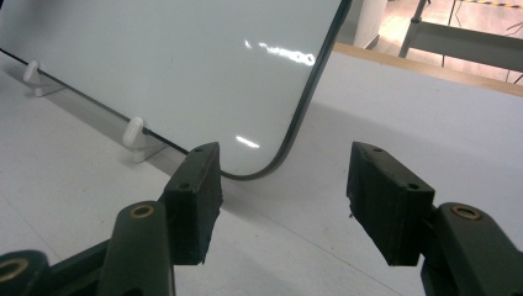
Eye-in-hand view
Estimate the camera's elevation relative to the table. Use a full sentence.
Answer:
The lens's height over the table is 6.0 in.
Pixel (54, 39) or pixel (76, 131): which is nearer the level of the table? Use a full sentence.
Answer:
Of pixel (54, 39) and pixel (76, 131), pixel (76, 131) is lower.
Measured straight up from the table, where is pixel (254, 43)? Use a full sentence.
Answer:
Measured up from the table, pixel (254, 43) is at 3.5 in.
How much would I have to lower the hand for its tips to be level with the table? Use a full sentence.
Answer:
The fingertips are 2.9 in off the table.
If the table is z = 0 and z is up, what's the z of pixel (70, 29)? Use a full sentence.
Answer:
Measured up from the table, pixel (70, 29) is at 2.5 in.
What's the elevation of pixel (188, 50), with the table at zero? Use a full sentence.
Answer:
Relative to the table, the height of pixel (188, 50) is 3.0 in.
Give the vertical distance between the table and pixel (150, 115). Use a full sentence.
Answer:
Relative to the table, the height of pixel (150, 115) is 1.4 in.
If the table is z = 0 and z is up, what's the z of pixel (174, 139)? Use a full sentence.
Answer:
Measured up from the table, pixel (174, 139) is at 1.2 in.
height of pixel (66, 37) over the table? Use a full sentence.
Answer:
Relative to the table, the height of pixel (66, 37) is 2.3 in.
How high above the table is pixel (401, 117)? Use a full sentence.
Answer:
Relative to the table, the height of pixel (401, 117) is 0.0 in.
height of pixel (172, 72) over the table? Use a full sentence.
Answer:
Relative to the table, the height of pixel (172, 72) is 2.5 in.
